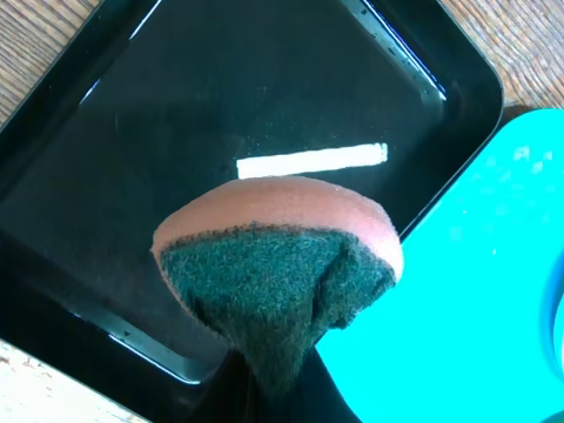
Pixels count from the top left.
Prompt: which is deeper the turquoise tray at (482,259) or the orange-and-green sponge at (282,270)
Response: When the turquoise tray at (482,259) and the orange-and-green sponge at (282,270) are compared by camera distance, the farther is the turquoise tray.

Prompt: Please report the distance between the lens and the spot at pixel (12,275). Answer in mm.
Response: The z-distance from the camera to the spot at pixel (12,275) is 212 mm.

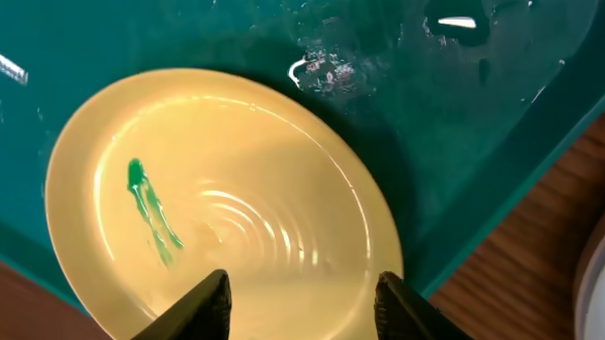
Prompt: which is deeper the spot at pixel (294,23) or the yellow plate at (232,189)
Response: When the spot at pixel (294,23) and the yellow plate at (232,189) are compared by camera distance, the farther is the yellow plate at (232,189).

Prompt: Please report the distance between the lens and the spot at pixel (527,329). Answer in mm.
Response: The z-distance from the camera to the spot at pixel (527,329) is 166 mm.

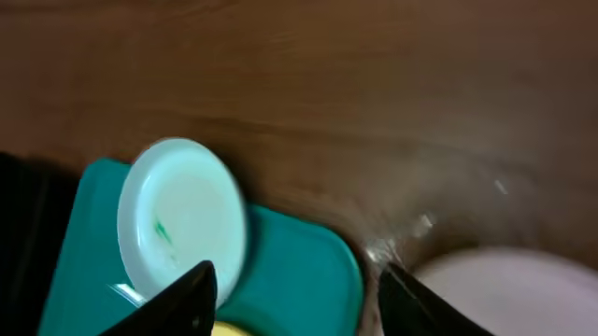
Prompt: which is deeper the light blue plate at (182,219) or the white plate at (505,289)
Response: When the light blue plate at (182,219) and the white plate at (505,289) are compared by camera distance, the farther is the light blue plate.

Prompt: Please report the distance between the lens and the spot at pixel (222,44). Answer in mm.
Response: The z-distance from the camera to the spot at pixel (222,44) is 373 mm.

